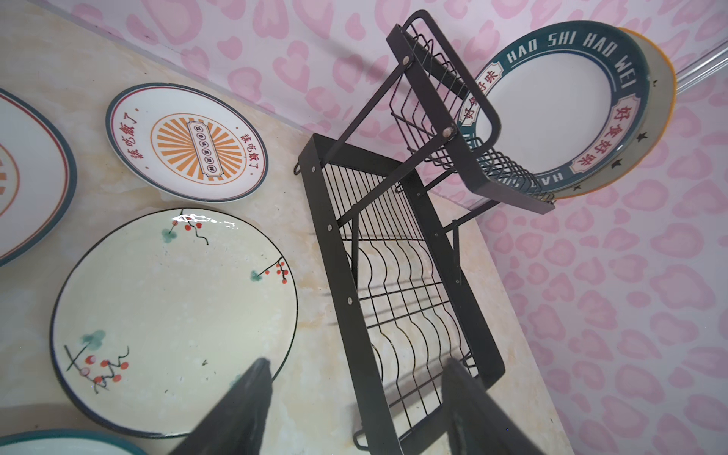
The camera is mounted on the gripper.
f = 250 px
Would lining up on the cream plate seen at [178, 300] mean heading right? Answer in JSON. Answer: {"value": false}
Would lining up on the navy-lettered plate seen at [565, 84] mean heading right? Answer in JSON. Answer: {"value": true}
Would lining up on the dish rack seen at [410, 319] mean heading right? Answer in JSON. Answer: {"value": true}
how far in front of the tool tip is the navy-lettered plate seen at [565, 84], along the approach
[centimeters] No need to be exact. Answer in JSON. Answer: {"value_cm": 30}
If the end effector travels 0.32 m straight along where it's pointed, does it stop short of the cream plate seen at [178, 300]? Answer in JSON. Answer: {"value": false}
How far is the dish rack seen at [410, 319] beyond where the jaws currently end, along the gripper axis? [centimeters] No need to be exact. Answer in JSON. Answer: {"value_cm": 26}
